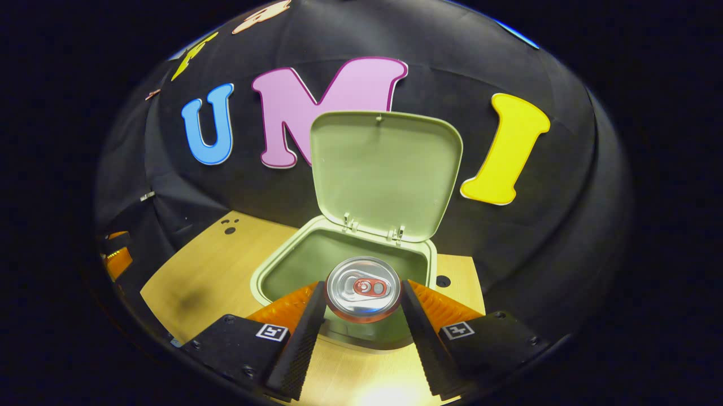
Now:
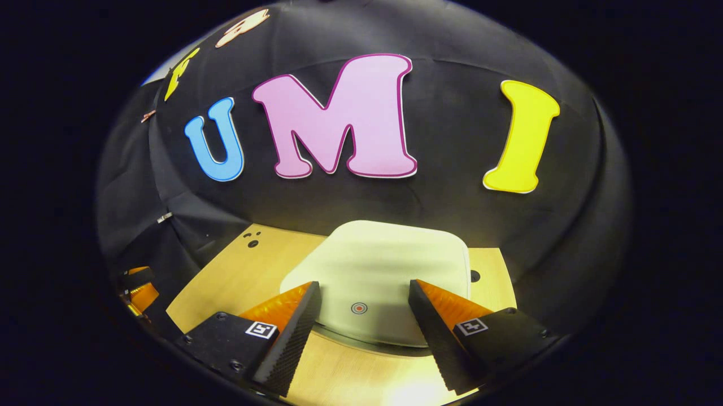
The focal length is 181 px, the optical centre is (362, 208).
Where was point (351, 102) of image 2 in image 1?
[343, 100]
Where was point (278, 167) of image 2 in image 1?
[264, 156]
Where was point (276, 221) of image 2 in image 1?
[255, 210]
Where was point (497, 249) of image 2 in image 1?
[469, 258]
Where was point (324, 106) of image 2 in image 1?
[317, 101]
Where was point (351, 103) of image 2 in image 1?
[343, 101]
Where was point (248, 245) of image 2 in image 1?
[225, 231]
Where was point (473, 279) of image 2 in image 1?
[443, 285]
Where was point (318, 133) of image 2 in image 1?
[307, 127]
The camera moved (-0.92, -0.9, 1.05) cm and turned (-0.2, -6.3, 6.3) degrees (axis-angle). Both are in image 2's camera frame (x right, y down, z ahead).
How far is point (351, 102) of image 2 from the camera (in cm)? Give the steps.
Match in image 1: (343, 100)
Lens distortion: too large to triangulate
Depth ≈ 27.7 cm
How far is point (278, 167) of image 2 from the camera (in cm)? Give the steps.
Match in image 1: (264, 156)
Lens distortion: too large to triangulate
Depth ≈ 42.7 cm
